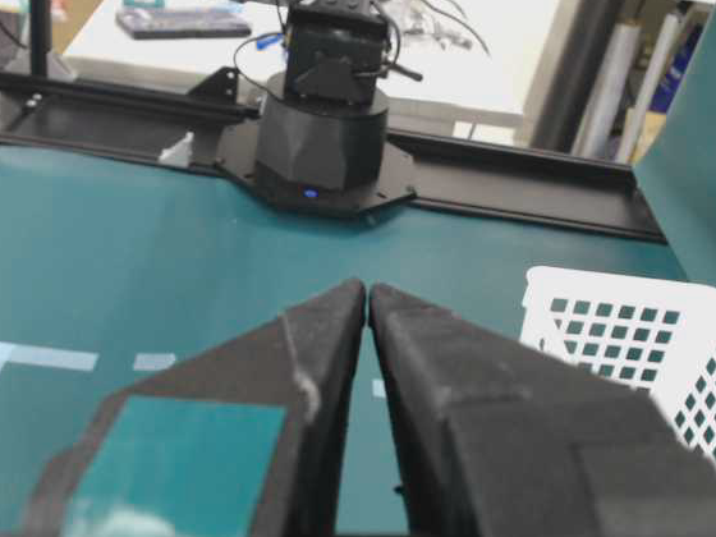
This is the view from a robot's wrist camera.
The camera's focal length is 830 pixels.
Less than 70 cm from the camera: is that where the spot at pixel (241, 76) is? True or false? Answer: false
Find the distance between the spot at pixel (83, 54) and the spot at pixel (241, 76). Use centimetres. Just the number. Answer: 28
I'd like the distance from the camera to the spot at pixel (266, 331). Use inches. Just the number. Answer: 5
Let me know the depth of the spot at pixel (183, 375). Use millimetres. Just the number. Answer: 97
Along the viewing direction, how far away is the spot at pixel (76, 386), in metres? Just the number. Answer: 0.54
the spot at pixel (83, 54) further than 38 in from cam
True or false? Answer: true
